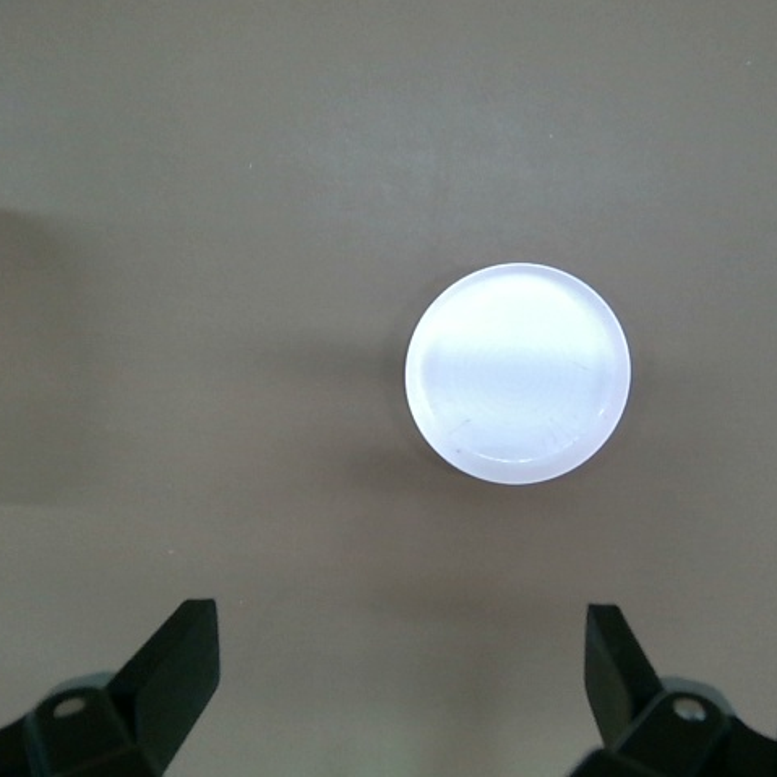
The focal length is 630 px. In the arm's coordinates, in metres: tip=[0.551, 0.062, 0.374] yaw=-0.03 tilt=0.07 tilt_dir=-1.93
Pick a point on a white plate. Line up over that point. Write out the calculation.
White plate: pixel (519, 354)
Spot straight below the gripper: (443, 380)
Error right in the picture: about 0.064 m
Error up in the picture: about 0.022 m
Picture right, in the arm's axes = (cos(yaw), sin(yaw)) = (cos(-0.03), sin(-0.03)) = (1.000, -0.030)
Picture up, in the arm's axes = (-sin(yaw), cos(yaw)) = (0.030, 1.000)
Move = error right * picture right + error up * picture up = 0.064 * (1.000, -0.030) + 0.022 * (0.030, 1.000) = (0.065, 0.020) m
Target = tip + move = (0.551, 0.062) + (0.065, 0.020) = (0.616, 0.082) m
Length of the move = sqrt(0.065^2 + 0.020^2) = 0.068 m
Lined up before moving (within 0.02 m)? 0.068 >= 0.02, so no
